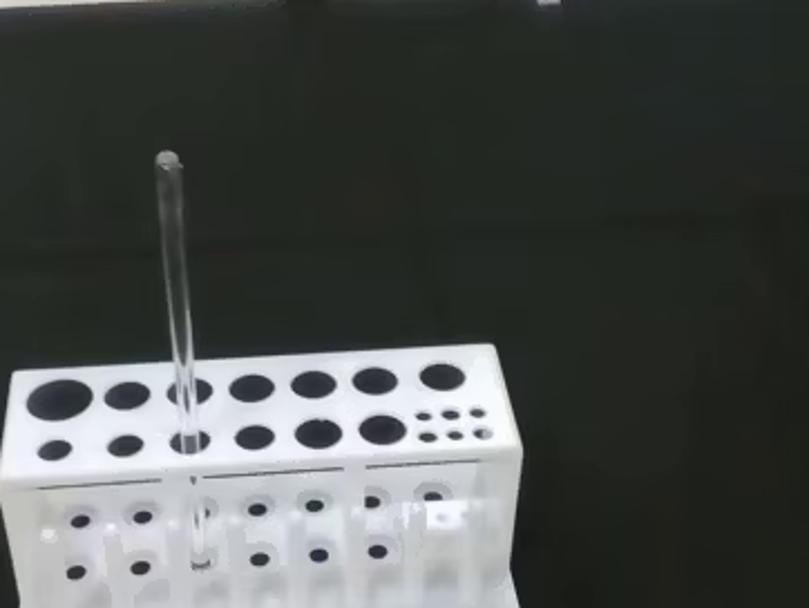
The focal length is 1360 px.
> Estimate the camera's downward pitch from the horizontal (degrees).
39°
